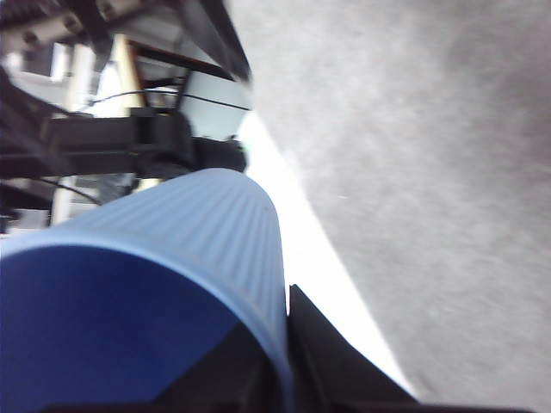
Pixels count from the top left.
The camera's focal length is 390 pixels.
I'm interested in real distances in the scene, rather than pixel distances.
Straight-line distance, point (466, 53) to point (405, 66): 5.1 cm.
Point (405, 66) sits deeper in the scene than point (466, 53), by 4.2 cm.
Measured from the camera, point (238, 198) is 13.8 cm away.
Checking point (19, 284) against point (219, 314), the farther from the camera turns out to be point (219, 314).
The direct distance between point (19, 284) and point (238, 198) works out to 6.9 cm.
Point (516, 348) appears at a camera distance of 22.6 cm.
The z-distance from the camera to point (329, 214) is 37.3 cm.
